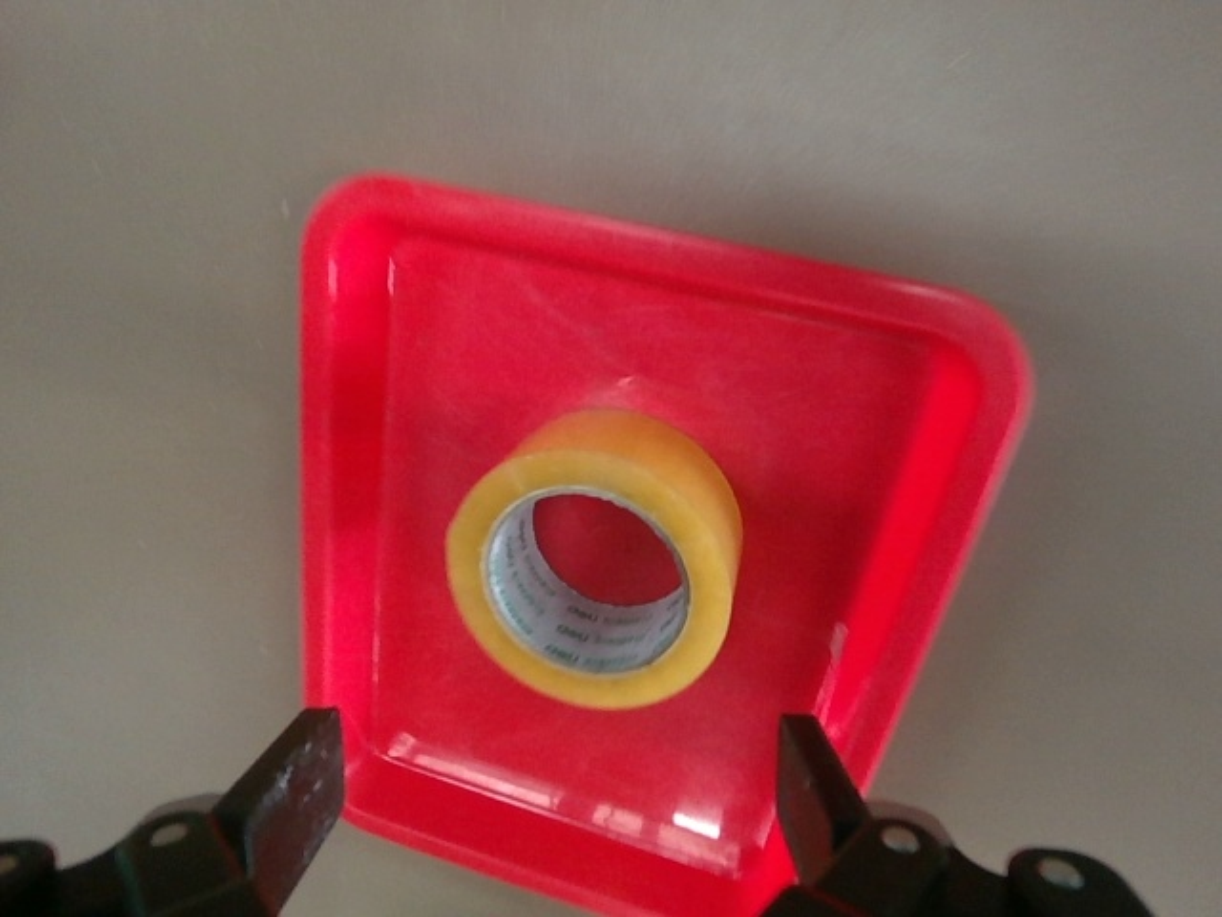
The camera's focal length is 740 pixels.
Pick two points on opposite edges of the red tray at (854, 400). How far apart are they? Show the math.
Actual span ≈ 26.8 cm
Opposite edges: (304, 503), (932, 633)
Apparent span = √((932 - 304)² + (633 - 503)²) = 641 px
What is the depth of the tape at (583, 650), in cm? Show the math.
Actual span ≈ 12.2 cm
Opposite edges: (501, 666), (709, 458)
Apparent span = √((709 - 501)² + (666 - 458)²) = 294 px
Depth = focal length · actual span / apparent span = 740 · 12.2 / 294 = 30.7 cm
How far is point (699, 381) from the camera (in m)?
0.293
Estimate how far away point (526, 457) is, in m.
0.268
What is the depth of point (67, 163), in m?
0.327
